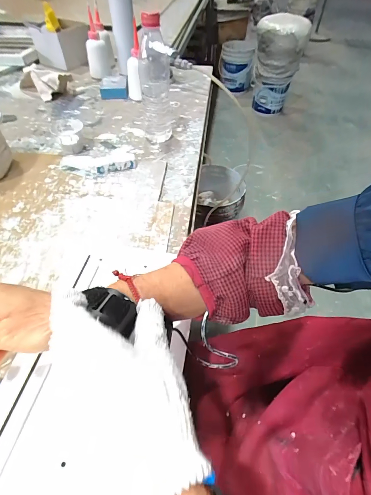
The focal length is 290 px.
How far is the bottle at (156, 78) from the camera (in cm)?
56.1
